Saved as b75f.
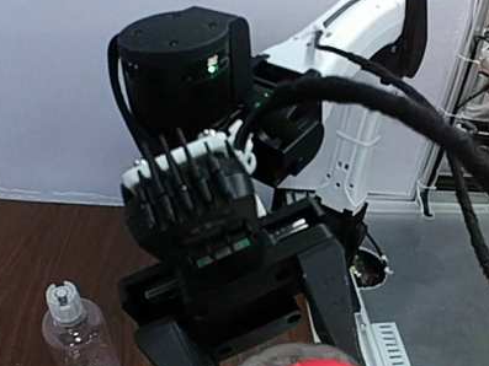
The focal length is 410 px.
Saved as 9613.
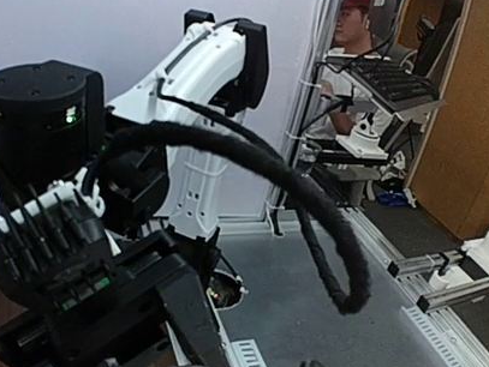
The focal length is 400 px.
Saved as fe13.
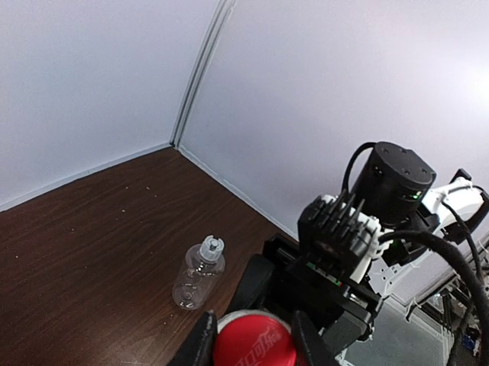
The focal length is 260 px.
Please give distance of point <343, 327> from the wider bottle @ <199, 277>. 0.292 m
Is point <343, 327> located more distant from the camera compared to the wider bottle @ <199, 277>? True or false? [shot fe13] false
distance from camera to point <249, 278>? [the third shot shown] 0.169 m
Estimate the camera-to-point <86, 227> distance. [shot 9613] 0.111 m
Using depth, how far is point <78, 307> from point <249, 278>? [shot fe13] 0.390 m
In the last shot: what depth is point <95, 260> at 0.444 m
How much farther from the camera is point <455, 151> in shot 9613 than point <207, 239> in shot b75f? 2.554 m
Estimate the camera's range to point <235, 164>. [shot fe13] 0.839 m
